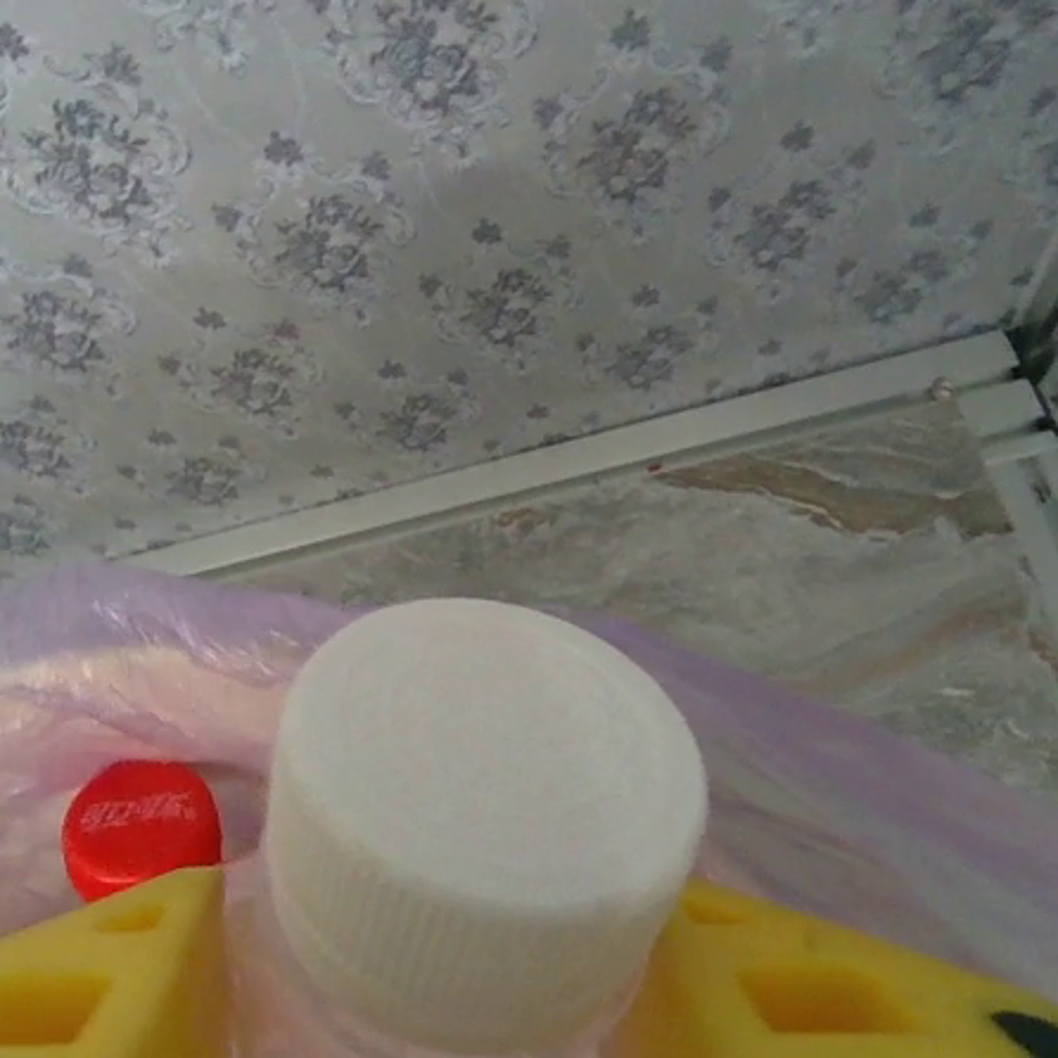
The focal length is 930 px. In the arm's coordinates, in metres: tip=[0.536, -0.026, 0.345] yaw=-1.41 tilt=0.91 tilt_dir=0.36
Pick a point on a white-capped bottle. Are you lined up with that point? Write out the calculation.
White-capped bottle: pixel (485, 784)
Where the gripper would land, going straight down: (426, 920)
Offset right in the image ~ 0.012 m
Offset up in the image ~ 0.007 m
Image right, in the arm's axes = (cos(yaw), sin(yaw)) = (cos(-1.41), sin(-1.41)) = (0.160, -0.987)
Image up, in the arm's axes = (-sin(yaw), cos(yaw)) = (0.987, 0.160)
Move = offset right * image right + offset up * image up = 0.012 * (0.160, -0.987) + 0.007 * (0.987, 0.160) = (0.009, -0.011) m
New position = tip + move = (0.536, -0.026) + (0.009, -0.011) = (0.545, -0.037) m
Distance to move = sqrt(0.009**2 + (-0.011)**2) = 0.014 m
Lined up (within 0.02 m)? 0.014 < 0.02, so yes
